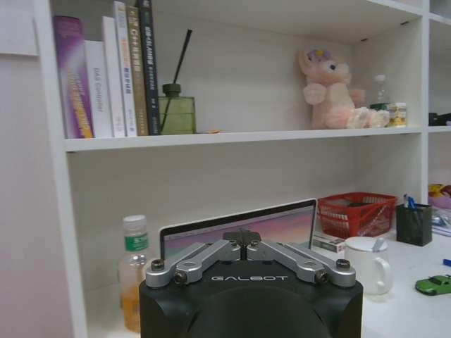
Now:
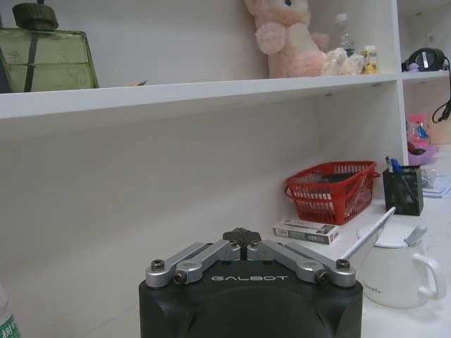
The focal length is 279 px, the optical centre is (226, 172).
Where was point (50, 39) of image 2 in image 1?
[176, 101]
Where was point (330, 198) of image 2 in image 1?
[346, 218]
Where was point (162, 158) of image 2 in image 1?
[224, 170]
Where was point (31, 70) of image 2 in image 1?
[165, 116]
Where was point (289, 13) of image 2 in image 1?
[332, 75]
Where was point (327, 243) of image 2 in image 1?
[335, 251]
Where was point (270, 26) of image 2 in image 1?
[313, 86]
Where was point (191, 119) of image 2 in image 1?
[247, 145]
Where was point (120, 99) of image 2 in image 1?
[208, 140]
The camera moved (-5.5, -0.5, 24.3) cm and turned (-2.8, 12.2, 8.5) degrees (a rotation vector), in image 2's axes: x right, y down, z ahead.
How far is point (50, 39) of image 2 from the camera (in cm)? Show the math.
Same point in image 1: (176, 101)
Lens distortion: small
Without the rotation = (176, 101) rotated by (2.8, -12.2, -8.5) degrees = (98, 94)
Parallax in y = 94 - 39 = 55 px
Pixels from centre = 94 - 172 = -78 px
Depth = (focal length × move down - pixels from centre × move ahead) / parallax = (279 × (-0.5) - (-78) × 24.3) / 55 = (-139.5 - (-1895.4)) / 55 = 1755.9 / 55 = 31.9 cm
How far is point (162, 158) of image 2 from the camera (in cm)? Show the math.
Same point in image 1: (224, 170)
Lens distortion: small
Without the rotation = (224, 170) rotated by (2.8, -12.2, -8.5) degrees = (162, 161)
Parallax in y = 161 - 158 = 3 px, too small to triangulate
Depth ≈ 54.8 cm
